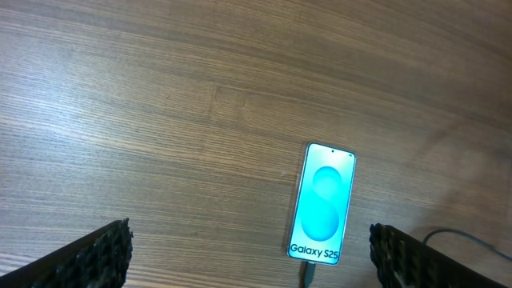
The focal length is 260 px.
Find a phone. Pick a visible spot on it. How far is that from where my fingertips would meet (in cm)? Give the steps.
Where the fingertips would meet: at (254, 236), depth ≈ 9.5 cm
Phone: at (317, 235), depth ≈ 32.4 cm
Ahead = object depth − fingertip depth = 32.4 − 9.5 = 22.9 cm
Right of the fingertips ≈ 7.7 cm
Down from the fingertips ≈ 8.0 cm
Total distance = √(ahead² + right² + down²) = √(22.9² + 7.7² + 8.0²) = 25.4 cm
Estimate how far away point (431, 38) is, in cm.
40.9
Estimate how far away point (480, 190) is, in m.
0.40
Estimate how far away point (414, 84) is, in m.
0.39
